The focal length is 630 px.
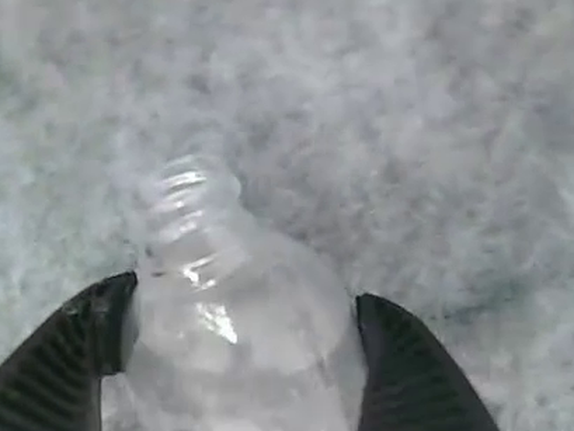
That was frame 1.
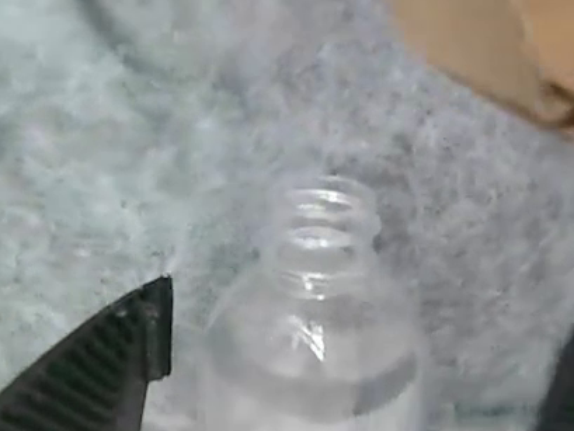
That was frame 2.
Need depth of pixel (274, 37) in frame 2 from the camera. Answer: 12.2 cm
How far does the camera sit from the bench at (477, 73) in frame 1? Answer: 13.9 cm
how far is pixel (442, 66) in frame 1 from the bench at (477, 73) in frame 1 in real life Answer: 0.8 cm
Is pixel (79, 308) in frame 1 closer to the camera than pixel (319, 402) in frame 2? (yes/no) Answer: yes
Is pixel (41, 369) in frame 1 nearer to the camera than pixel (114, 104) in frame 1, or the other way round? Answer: pixel (41, 369) in frame 1
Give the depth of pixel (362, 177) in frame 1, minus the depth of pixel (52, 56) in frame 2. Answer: 2.4 cm
